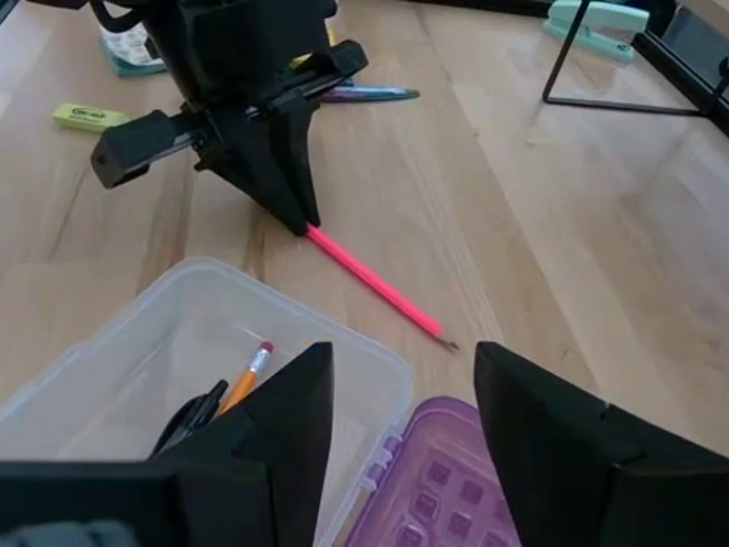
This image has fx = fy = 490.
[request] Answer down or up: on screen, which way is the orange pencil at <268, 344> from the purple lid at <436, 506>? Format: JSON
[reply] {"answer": "up"}
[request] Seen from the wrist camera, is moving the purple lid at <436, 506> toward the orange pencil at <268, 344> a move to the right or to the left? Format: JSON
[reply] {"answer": "left"}
